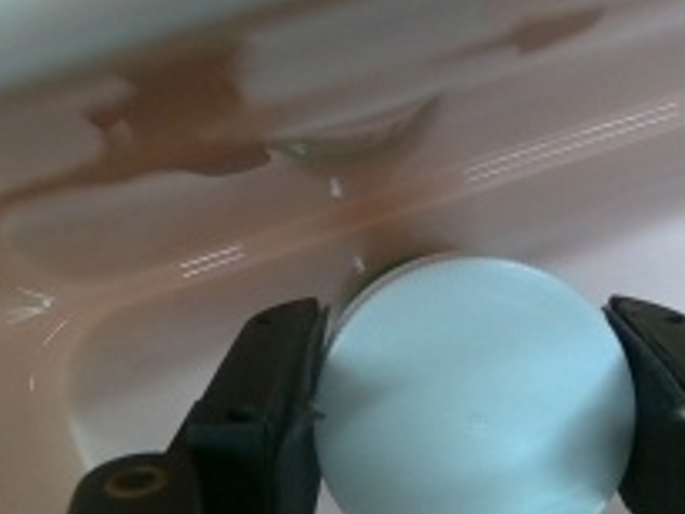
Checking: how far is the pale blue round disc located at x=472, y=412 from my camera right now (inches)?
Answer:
Around 3.3 inches.
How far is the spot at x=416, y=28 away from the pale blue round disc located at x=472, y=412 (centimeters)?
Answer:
Around 6.9 centimeters.
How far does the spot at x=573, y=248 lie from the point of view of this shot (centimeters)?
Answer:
Around 14.6 centimeters.
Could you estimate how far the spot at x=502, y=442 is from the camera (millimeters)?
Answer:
Around 85 millimeters.
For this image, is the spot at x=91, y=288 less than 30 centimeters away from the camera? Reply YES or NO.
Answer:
YES.
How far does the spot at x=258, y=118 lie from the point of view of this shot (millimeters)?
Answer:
Around 135 millimeters.
